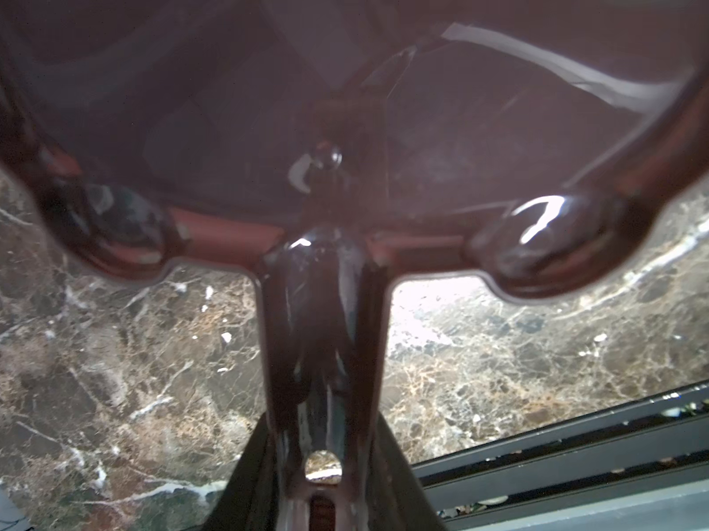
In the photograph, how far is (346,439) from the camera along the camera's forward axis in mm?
76

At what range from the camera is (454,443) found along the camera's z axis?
0.20 metres

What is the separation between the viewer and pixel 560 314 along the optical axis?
0.17 metres

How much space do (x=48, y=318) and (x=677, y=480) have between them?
42.2cm

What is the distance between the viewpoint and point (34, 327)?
8.06 inches

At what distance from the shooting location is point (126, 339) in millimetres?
201

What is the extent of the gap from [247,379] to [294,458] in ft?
0.48

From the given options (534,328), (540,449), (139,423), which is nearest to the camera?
(534,328)

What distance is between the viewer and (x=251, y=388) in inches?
8.04

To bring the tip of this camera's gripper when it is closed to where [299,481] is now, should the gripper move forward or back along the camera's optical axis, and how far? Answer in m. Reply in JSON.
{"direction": "back", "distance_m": 0.028}

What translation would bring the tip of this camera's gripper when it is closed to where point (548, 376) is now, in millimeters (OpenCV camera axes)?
(121, 11, 91)

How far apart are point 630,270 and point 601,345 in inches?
1.59

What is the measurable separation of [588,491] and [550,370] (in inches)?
3.36

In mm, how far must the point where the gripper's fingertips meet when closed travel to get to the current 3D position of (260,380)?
123

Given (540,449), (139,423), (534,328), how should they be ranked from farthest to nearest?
(139,423), (540,449), (534,328)

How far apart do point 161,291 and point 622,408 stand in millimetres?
286

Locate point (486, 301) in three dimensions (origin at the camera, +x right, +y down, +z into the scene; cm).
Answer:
(7.1, 1.8, 17.4)

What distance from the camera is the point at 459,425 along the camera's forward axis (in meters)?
0.20

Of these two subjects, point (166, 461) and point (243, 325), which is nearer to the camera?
point (243, 325)

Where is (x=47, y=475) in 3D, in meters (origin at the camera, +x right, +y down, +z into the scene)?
(-0.288, 0.185, 0.253)

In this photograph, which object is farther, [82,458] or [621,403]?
[82,458]

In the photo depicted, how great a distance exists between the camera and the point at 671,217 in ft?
0.51

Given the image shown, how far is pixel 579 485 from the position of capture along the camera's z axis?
8.16 inches

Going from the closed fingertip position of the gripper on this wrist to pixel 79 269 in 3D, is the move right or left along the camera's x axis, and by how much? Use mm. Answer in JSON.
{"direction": "left", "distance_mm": 180}

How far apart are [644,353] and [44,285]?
0.38m

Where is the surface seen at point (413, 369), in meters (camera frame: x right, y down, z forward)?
(0.035, 0.059, 0.190)

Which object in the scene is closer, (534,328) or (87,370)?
(534,328)
